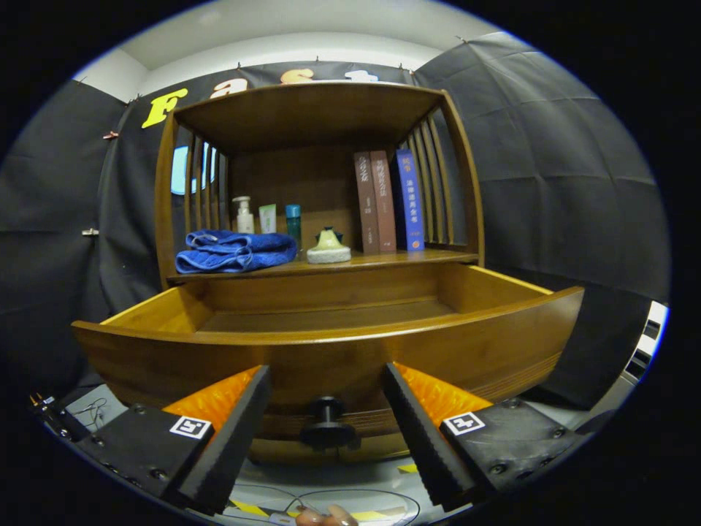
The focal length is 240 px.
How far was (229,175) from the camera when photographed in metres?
0.64

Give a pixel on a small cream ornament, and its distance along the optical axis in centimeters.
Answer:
[329,249], 40.4 centimeters

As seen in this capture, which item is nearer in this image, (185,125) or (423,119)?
(185,125)

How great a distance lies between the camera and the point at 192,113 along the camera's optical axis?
0.30 meters

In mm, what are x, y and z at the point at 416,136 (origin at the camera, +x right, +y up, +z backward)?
(179, 373, -521)

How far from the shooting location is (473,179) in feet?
1.12

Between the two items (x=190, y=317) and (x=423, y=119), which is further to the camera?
(x=423, y=119)

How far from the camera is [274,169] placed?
0.66 meters

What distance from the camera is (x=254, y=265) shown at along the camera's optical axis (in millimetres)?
343

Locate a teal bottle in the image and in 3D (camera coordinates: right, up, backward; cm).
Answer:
(293, 221), at (-14.5, 12.3, -59.3)

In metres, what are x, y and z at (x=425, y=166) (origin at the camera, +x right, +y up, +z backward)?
(0.190, 0.274, -0.529)

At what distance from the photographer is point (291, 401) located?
0.13 meters

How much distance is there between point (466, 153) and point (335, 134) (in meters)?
0.37

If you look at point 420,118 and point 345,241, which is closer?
point 420,118

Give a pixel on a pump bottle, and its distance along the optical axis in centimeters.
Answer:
(243, 216), 57.9 centimeters

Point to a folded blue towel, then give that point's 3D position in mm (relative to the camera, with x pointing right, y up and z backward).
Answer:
(234, 251), at (-182, 22, -345)

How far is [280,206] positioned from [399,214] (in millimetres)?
352

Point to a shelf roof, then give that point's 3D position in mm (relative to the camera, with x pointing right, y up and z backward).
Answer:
[307,109], at (-79, 375, -402)

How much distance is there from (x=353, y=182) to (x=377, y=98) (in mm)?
329

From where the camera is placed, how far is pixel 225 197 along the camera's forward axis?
0.64 m

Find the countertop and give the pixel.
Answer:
(410, 257)

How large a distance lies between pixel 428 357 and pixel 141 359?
0.22 m

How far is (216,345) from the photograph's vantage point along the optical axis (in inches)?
4.94
